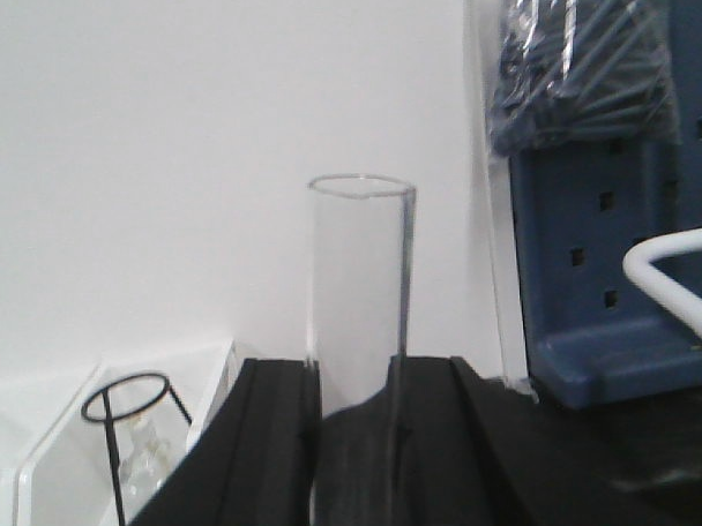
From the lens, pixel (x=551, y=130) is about 521 mm away.
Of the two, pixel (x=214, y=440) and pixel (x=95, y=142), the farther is pixel (x=95, y=142).
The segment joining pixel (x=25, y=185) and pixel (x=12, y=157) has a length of 31 mm.
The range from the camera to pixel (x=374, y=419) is 102 mm.
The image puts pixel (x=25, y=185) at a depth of 606 mm.
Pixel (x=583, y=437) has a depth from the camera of 568 mm.
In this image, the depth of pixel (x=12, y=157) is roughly 597 mm.
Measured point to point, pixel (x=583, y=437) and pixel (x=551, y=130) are 299 mm apart.
